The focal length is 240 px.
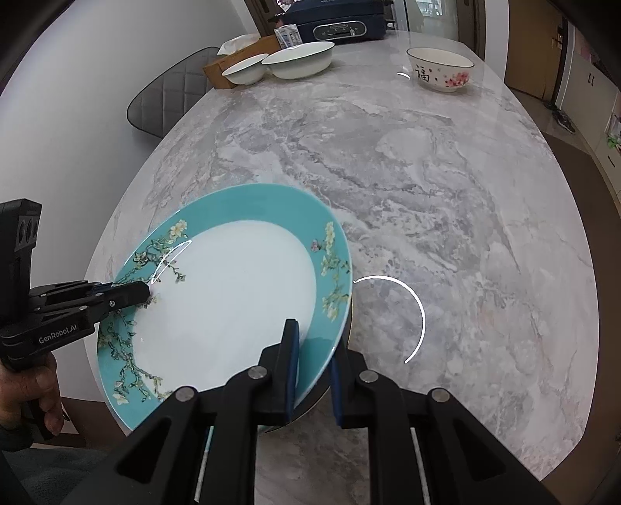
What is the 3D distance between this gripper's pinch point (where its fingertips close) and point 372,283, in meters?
0.078

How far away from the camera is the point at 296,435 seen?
15.1 centimetres

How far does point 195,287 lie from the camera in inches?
7.78

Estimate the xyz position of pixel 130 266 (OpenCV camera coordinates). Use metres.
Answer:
(-0.179, -0.005, 0.191)

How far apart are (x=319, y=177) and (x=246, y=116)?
0.249 metres

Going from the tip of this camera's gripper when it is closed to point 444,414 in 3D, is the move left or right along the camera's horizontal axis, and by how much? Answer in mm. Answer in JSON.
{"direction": "right", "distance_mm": 42}

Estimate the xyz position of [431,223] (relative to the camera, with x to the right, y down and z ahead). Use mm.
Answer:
(110, -43, 189)

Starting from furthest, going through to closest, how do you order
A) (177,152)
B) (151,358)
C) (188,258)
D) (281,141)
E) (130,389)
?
1. (177,152)
2. (281,141)
3. (188,258)
4. (151,358)
5. (130,389)

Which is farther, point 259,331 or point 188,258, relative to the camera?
point 188,258

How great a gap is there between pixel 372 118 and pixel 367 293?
24.3 cm

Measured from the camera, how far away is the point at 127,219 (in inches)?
13.69

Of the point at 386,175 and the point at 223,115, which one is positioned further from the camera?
the point at 223,115

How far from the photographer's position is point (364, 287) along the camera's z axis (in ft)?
0.603

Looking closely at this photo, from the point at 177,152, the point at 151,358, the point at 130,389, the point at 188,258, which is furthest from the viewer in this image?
the point at 177,152

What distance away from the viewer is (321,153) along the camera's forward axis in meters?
0.258

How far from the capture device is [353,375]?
0.270 feet

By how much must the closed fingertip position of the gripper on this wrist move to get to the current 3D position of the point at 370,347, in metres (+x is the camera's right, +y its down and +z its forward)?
(0.045, 0.019, 0.036)

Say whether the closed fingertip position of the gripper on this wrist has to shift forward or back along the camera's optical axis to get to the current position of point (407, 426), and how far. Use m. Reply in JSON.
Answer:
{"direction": "back", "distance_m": 0.075}

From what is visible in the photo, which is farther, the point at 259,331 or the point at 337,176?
the point at 337,176

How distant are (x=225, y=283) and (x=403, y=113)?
31.1 centimetres

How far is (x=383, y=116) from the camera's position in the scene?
0.863 ft

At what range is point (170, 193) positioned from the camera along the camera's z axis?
0.324 m

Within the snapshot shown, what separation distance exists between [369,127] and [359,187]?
0.358 feet

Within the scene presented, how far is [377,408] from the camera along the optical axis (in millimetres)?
63

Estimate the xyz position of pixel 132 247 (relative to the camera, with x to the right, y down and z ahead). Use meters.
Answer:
(-0.281, -0.038, 0.304)

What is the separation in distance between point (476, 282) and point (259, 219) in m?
0.199

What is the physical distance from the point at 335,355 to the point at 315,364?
0.014 meters
